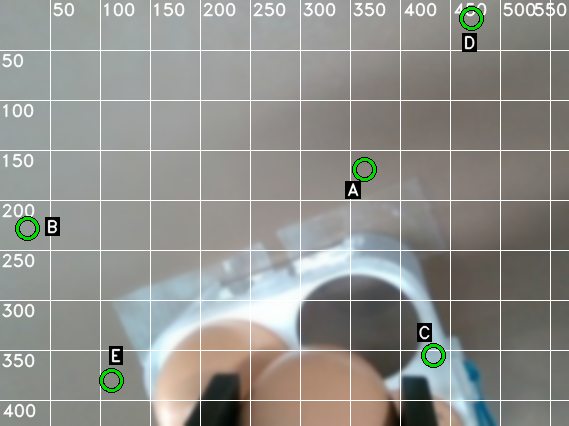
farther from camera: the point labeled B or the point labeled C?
That would be the point labeled B.
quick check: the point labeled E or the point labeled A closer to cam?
The point labeled A is closer to the camera.
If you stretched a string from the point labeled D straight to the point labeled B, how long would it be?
Around 188 mm, point to point.
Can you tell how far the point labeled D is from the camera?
The camera is 188 mm from the point labeled D.
